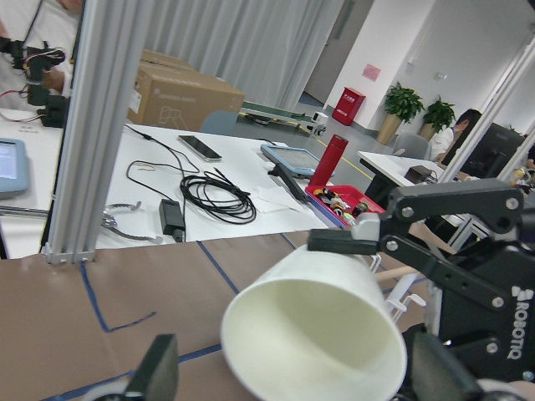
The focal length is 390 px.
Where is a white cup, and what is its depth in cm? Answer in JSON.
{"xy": [311, 334], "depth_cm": 21.7}
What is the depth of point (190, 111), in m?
3.099
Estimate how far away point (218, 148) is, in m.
1.444
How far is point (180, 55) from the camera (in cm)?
370.9
